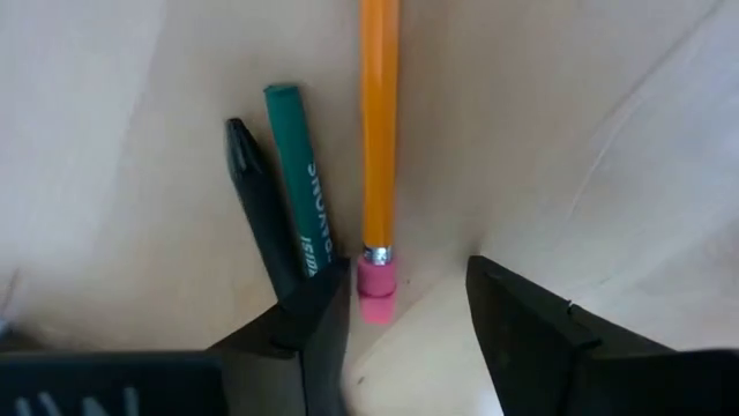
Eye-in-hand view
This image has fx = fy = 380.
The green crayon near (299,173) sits 92 mm from the camera.
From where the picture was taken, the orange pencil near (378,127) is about 85 mm away.
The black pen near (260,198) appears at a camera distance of 96 mm.
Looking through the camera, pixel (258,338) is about 61 mm away.
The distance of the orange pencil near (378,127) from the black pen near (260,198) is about 35 mm.
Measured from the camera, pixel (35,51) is 86 mm away.
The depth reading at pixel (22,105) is 94 mm.
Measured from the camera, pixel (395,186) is 98 mm away.
